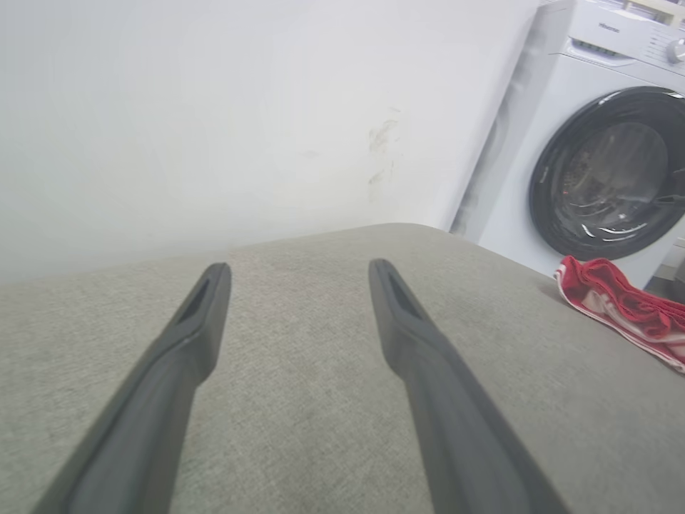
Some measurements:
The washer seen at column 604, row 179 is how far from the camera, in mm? 974 mm.
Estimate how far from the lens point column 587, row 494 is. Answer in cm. 18.8 cm.
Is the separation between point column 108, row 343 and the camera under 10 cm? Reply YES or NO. NO.
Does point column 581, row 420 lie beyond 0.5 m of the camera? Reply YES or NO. NO.
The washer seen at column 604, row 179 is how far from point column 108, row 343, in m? 1.183 m.
